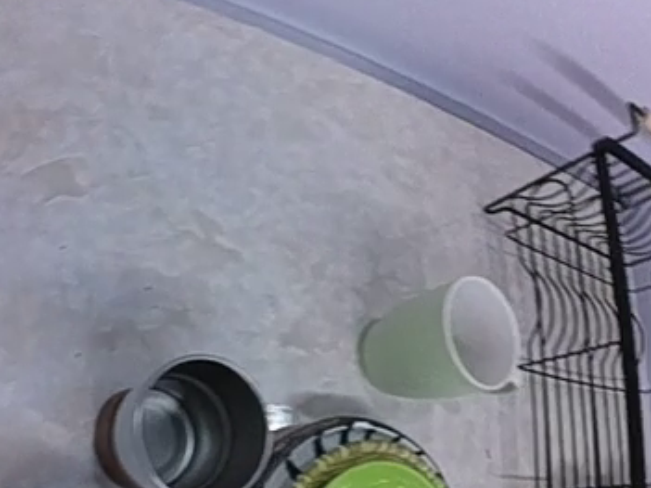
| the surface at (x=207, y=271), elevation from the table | 0.000 m |
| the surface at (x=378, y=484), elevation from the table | 0.046 m |
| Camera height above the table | 0.380 m |
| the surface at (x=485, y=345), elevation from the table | 0.082 m |
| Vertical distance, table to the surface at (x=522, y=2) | 0.144 m |
